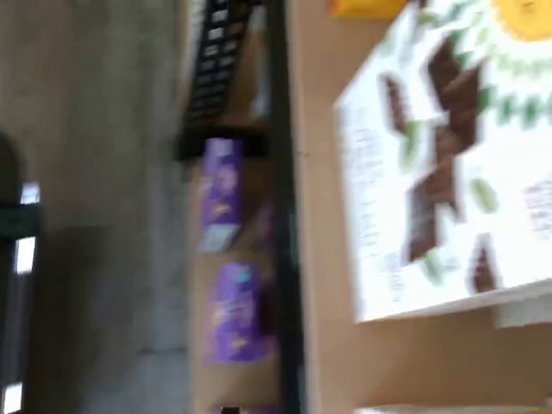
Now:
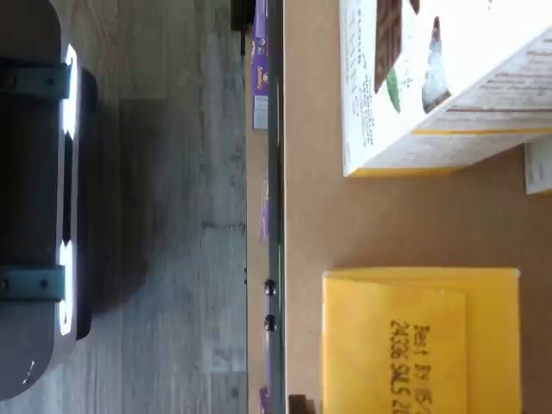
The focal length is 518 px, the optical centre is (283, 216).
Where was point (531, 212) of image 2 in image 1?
[505, 346]
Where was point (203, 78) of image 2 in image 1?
[144, 205]
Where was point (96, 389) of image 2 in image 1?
out of view
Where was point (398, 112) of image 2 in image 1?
[440, 286]
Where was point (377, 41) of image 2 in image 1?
[406, 228]
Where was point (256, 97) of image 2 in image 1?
[212, 226]
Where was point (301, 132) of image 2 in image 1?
[321, 285]
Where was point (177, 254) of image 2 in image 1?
[114, 386]
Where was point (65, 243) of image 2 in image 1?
[13, 384]
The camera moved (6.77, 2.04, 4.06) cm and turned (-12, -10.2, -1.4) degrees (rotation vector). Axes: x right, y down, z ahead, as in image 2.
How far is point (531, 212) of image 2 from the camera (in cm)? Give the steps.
Match in image 1: (505, 346)
Lens distortion: small
Without the rotation = (505, 346) rotated by (12, 10.2, 1.4) degrees = (613, 249)
Disparity in x = 613 - 531 = 82 px
Pixels from centre = 613 - 283 = 330 px
Depth = (focal length * move right - pixels from centre * move ahead) / disparity = (518 * 6.77 - 330 * 4.06) / 82 = (3506.86 - 1339.8) / 82 = 2167.06 / 82 = 26.4 cm
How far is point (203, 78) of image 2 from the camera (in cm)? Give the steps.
Match in image 1: (144, 205)
Lens distortion: small
Without the rotation = (144, 205) rotated by (12, 10.2, 1.4) degrees = (239, 94)
Disparity in x = 239 - 203 = 36 px
Pixels from centre = 239 - 283 = -44 px
Depth = (focal length * move right - pixels from centre * move ahead) / disparity = (518 * 6.77 - (-44) * 4.06) / 36 = (3506.86 - (-178.64)) / 36 = 3685.5 / 36 = 102.4 cm
